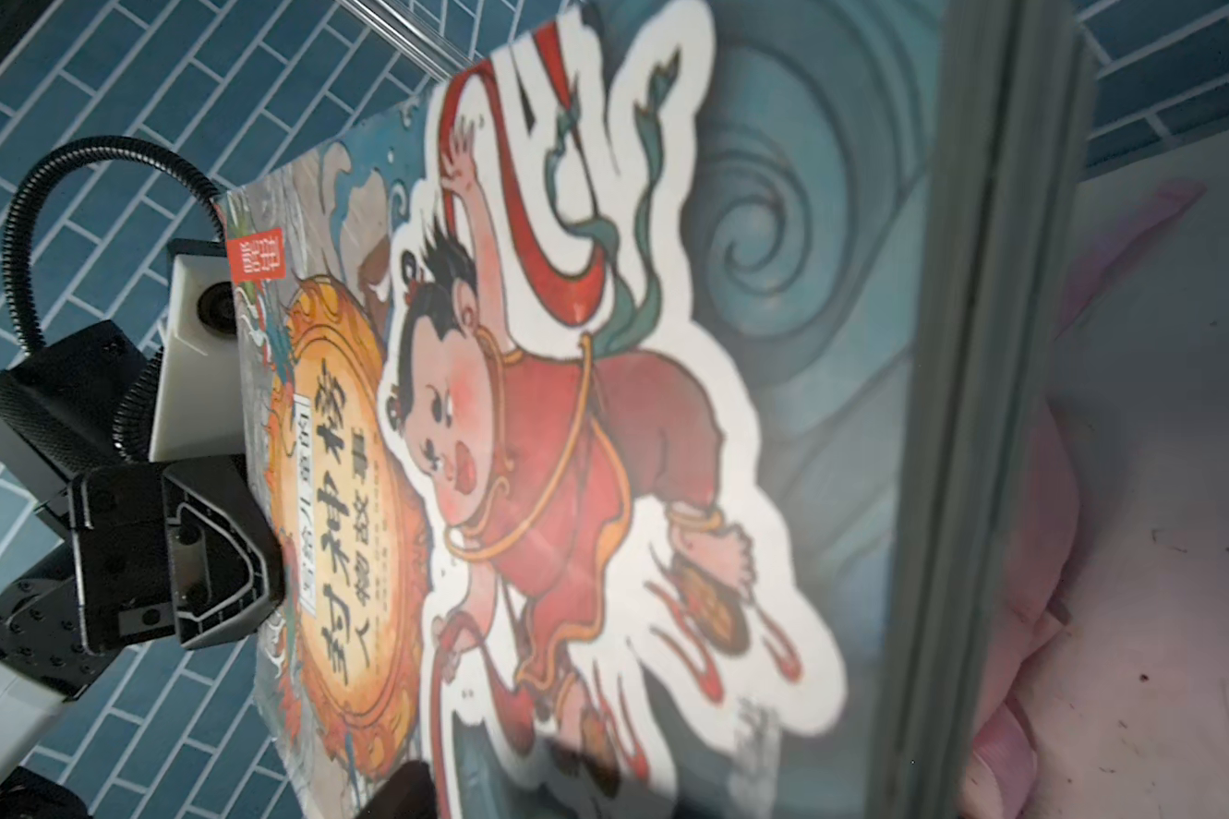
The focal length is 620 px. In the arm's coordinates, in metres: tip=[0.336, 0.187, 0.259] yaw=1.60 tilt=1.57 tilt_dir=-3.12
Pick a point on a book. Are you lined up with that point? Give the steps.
Book: at (647, 298)
Going straight down, the gripper lands at: (635, 786)
Error right in the image ≈ 0.056 m
Error up in the image ≈ 0.002 m
Image right, in the arm's axes = (cos(yaw), sin(yaw)) = (cos(1.60), sin(1.60)) = (-0.029, 1.000)
Image up, in the arm's axes = (-sin(yaw), cos(yaw)) = (-1.000, -0.029)
Move = error right × image right + error up × image up = 0.056 × (-0.029, 1.000) + 0.002 × (-1.000, -0.029) = (-0.004, 0.056) m
Target = tip + move = (0.336, 0.187) + (-0.004, 0.056) = (0.332, 0.243) m
Distance to move = √((-0.004)² + 0.056²) = 0.056 m
Lined up (within 0.02 m)? 0.056 ≥ 0.02, so no
